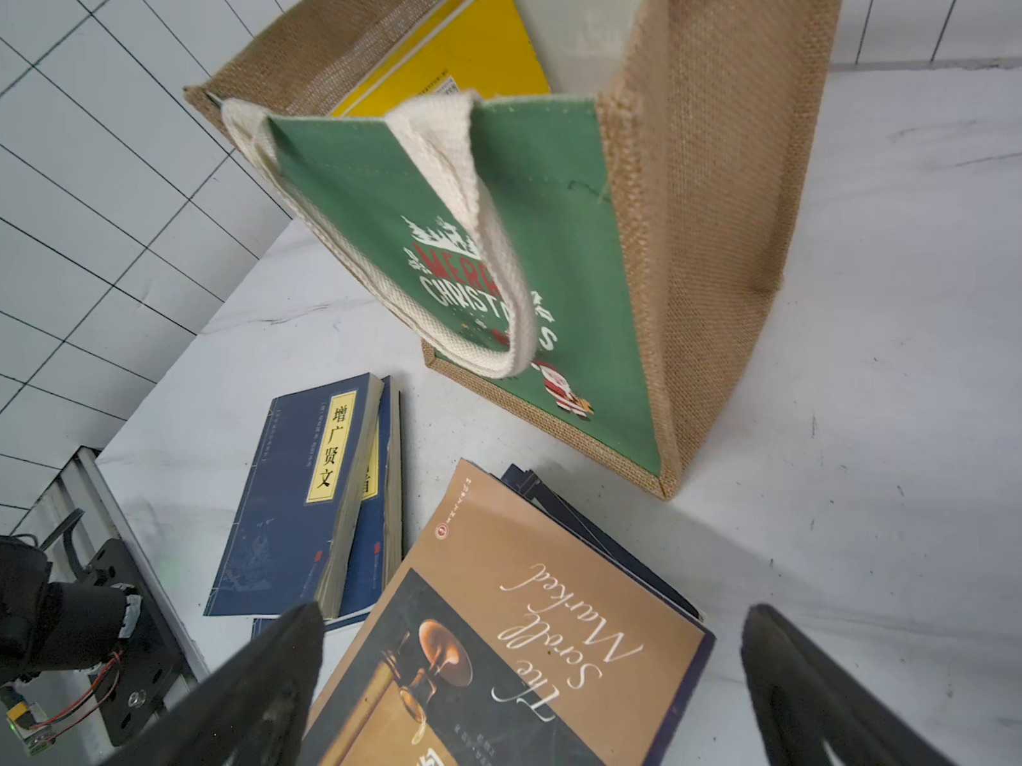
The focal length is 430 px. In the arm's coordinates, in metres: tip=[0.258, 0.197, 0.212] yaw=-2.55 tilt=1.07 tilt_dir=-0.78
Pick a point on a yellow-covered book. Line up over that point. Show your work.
Yellow-covered book: pixel (465, 49)
Spot straight below the gripper: (621, 652)
Error right in the picture ≈ -0.042 m
Error up in the picture ≈ 0.285 m
Picture right, in the arm's axes = (cos(yaw), sin(yaw)) = (cos(-2.55), sin(-2.55)) = (-0.830, -0.558)
Picture up, in the arm's axes = (-sin(yaw), cos(yaw)) = (0.558, -0.830)
Move = error right * picture right + error up * picture up = -0.042 * (-0.830, -0.558) + 0.285 * (0.558, -0.830) = (0.194, -0.213) m
New position = tip + move = (0.258, 0.197) + (0.194, -0.213) = (0.452, -0.016) m
Length of the move = sqrt(0.194^2 + (-0.213)^2) = 0.288 m
Lined up before the move (within 0.02 m)? 0.288 >= 0.02, so no
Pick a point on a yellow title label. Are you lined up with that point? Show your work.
Yellow title label: pixel (341, 405)
Spot straight below the gripper: (621, 652)
Error right in the picture ≈ -0.237 m
Error up in the picture ≈ 0.181 m
Picture right, in the arm's axes = (cos(yaw), sin(yaw)) = (cos(-2.55), sin(-2.55)) = (-0.830, -0.558)
Picture up, in the arm's axes = (-sin(yaw), cos(yaw)) = (0.558, -0.830)
Move = error right * picture right + error up * picture up = -0.237 * (-0.830, -0.558) + 0.181 * (0.558, -0.830) = (0.298, -0.018) m
New position = tip + move = (0.258, 0.197) + (0.298, -0.018) = (0.556, 0.179) m
Length of the move = sqrt(0.298^2 + (-0.018)^2) = 0.299 m
Lined up (within 0.02 m)? 0.299 >= 0.02, so no
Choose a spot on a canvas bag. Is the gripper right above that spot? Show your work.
Canvas bag: pixel (567, 232)
Spot straight below the gripper: (621, 652)
Error right in the picture ≈ 0.014 m, after correcting for the viewing angle (in raw pixels, the point is left of the landing spot)
Error up in the picture ≈ 0.112 m
Picture right, in the arm's axes = (cos(yaw), sin(yaw)) = (cos(-2.55), sin(-2.55)) = (-0.830, -0.558)
Picture up, in the arm's axes = (-sin(yaw), cos(yaw)) = (0.558, -0.830)
Move = error right * picture right + error up * picture up = 0.014 * (-0.830, -0.558) + 0.112 * (0.558, -0.830) = (0.051, -0.101) m
New position = tip + move = (0.258, 0.197) + (0.051, -0.101) = (0.309, 0.096) m
Length of the move = sqrt(0.051^2 + (-0.101)^2) = 0.113 m
Lined up (within 0.02 m)? 0.113 >= 0.02, so no
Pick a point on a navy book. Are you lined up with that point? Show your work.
Navy book: pixel (282, 562)
Spot straight below the gripper: (621, 652)
Error right in the picture ≈ -0.261 m
Error up in the picture ≈ 0.058 m
Picture right, in the arm's axes = (cos(yaw), sin(yaw)) = (cos(-2.55), sin(-2.55)) = (-0.830, -0.558)
Picture up, in the arm's axes = (-sin(yaw), cos(yaw)) = (0.558, -0.830)
Move = error right * picture right + error up * picture up = -0.261 * (-0.830, -0.558) + 0.058 * (0.558, -0.830) = (0.249, 0.097) m
New position = tip + move = (0.258, 0.197) + (0.249, 0.097) = (0.507, 0.294) m
Length of the move = sqrt(0.249^2 + 0.097^2) = 0.267 m
Lined up (within 0.02 m)? 0.267 >= 0.02, so no
